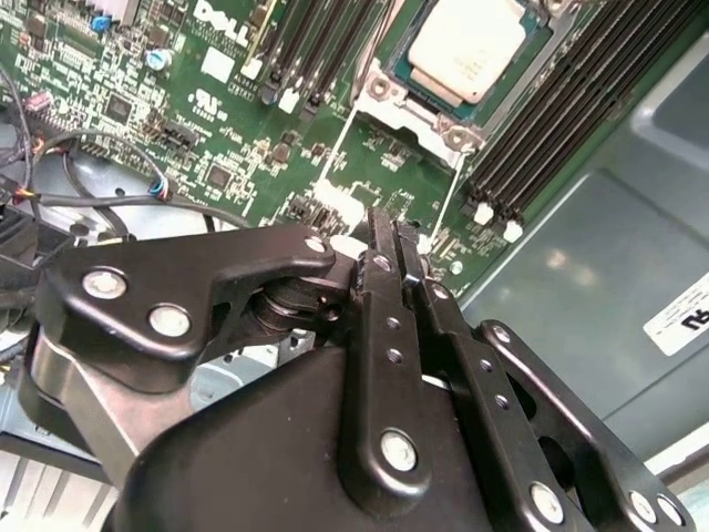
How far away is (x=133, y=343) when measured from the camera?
6.3cm

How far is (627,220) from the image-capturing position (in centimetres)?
19.1

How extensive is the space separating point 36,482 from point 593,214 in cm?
50.5

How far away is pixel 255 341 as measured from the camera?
10.8 centimetres

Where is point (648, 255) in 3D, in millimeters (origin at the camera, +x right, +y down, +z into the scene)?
(118, -3, 173)

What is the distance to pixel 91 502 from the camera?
0.415 m

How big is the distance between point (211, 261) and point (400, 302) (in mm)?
46

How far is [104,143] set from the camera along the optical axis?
0.758ft

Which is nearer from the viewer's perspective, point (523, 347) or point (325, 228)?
point (523, 347)

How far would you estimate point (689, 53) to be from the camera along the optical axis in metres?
0.204

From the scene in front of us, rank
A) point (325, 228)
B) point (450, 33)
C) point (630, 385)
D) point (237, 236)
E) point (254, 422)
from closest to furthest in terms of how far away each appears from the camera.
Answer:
point (254, 422) → point (237, 236) → point (630, 385) → point (450, 33) → point (325, 228)

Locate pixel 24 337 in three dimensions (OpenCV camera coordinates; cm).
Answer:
(-14.5, 3.3, 19.2)

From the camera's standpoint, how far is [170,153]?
0.764ft

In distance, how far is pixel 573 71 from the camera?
208 millimetres

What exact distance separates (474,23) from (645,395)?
0.538ft

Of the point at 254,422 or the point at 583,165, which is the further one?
the point at 583,165

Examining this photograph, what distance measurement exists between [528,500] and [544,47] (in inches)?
8.03

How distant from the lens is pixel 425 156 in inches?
9.14

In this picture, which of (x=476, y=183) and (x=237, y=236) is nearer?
(x=237, y=236)

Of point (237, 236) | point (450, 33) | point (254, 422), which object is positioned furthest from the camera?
point (450, 33)

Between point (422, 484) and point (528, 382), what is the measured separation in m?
0.057

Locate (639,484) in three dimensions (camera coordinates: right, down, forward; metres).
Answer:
(0.057, 0.044, 0.086)
